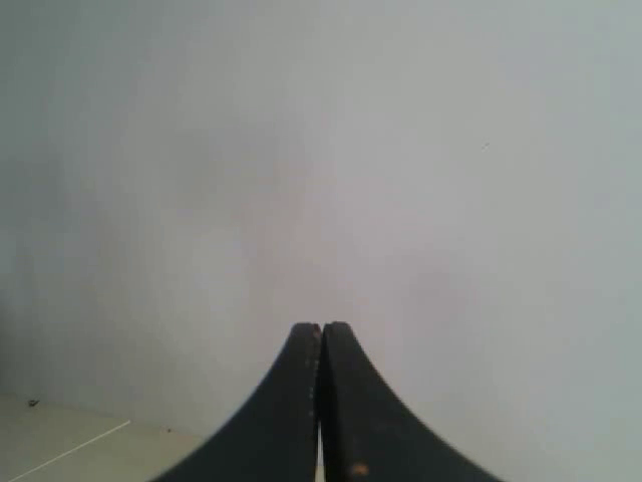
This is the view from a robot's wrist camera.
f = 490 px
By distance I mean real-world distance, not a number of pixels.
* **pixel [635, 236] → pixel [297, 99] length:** 46.5 centimeters
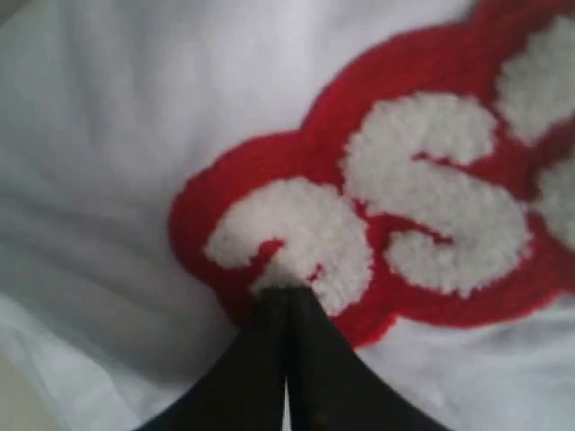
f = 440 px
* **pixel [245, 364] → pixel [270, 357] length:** 0.5 centimeters
